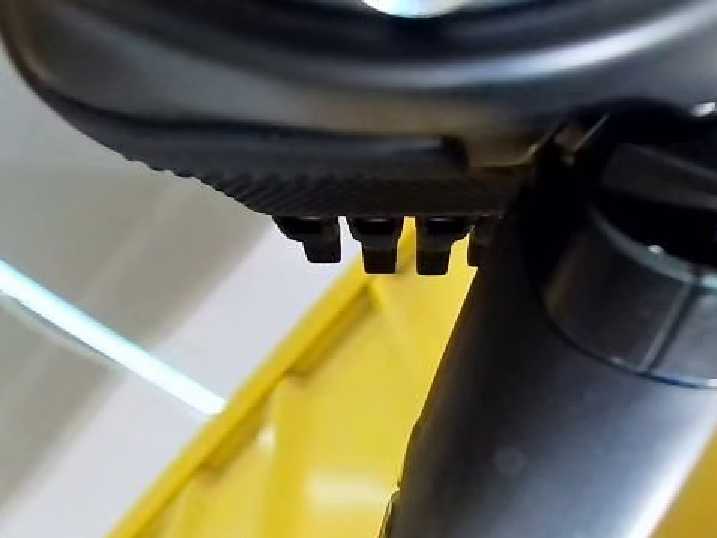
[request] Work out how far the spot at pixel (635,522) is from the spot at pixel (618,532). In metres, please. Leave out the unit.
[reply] 0.003
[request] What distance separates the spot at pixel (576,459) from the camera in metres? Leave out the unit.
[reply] 0.058
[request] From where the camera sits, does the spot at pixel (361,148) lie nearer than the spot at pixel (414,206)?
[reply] yes
